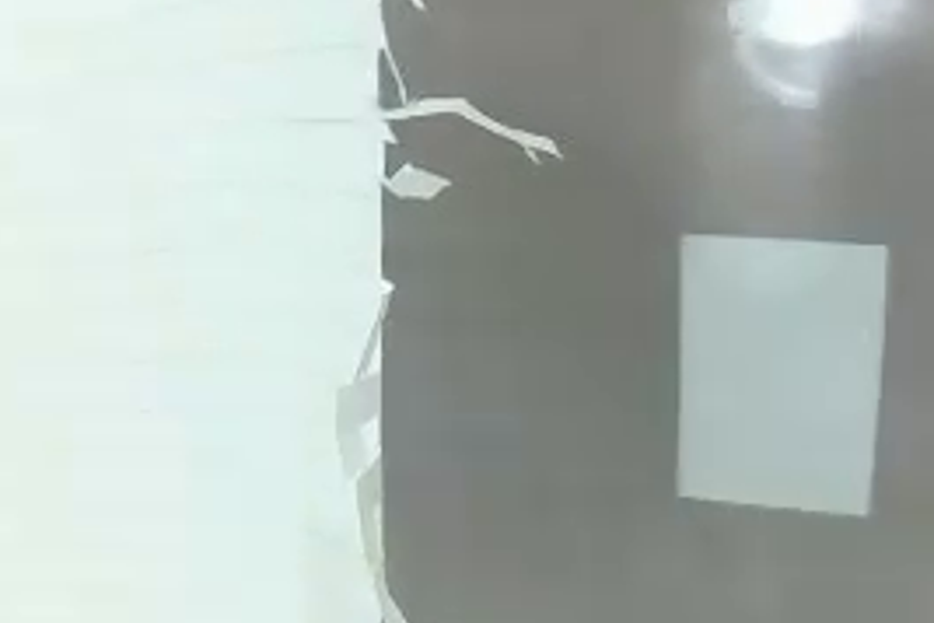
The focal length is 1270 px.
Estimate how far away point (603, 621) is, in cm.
24.7
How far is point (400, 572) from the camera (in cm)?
26.0
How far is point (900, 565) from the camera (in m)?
0.218
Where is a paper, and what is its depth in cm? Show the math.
Position in the image: (778, 313)
Edge pixels: (681, 369), (880, 380)
Span in the image = √((880 − 681)² + (380 − 369)²) = 199 px
Real span ≈ 3.5 cm
Depth = focal length × real span ÷ span in the image = 1270 × 3.5 ÷ 199 = 22.3 cm
